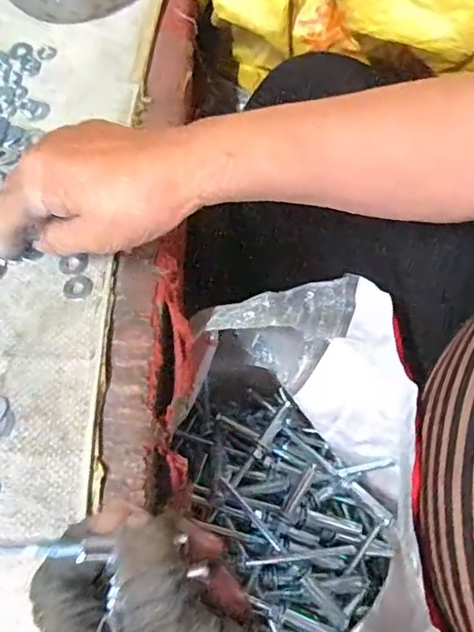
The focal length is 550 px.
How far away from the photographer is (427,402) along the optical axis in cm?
35.4

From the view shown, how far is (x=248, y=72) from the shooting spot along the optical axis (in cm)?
55.3

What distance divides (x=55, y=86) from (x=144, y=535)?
0.34m

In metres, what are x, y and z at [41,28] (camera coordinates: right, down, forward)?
(-0.154, -0.227, 0.442)

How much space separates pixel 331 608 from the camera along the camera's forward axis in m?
0.41

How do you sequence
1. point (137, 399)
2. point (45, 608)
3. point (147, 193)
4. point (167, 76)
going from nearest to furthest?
1. point (45, 608)
2. point (147, 193)
3. point (137, 399)
4. point (167, 76)

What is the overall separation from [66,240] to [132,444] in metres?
0.13

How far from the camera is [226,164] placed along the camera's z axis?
0.30 m

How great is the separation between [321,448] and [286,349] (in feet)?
0.33

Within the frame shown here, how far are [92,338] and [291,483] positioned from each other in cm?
23.0

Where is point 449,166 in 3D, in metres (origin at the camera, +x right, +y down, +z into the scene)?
(0.121, -0.085, 0.308)

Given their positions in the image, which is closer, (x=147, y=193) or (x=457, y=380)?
(x=147, y=193)

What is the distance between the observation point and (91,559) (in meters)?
0.23

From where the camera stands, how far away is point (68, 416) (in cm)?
33.0

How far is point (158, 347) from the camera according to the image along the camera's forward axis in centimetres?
34.9

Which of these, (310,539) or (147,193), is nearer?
(147,193)

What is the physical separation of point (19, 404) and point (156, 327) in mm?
93

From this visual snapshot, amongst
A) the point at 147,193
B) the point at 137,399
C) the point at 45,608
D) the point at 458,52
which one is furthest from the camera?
the point at 458,52

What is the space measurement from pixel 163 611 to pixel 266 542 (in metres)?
0.24

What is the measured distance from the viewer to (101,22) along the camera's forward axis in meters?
0.44

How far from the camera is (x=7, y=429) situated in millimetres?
328

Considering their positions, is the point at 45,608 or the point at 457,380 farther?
the point at 457,380

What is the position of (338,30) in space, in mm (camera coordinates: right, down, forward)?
(84, -236, 453)
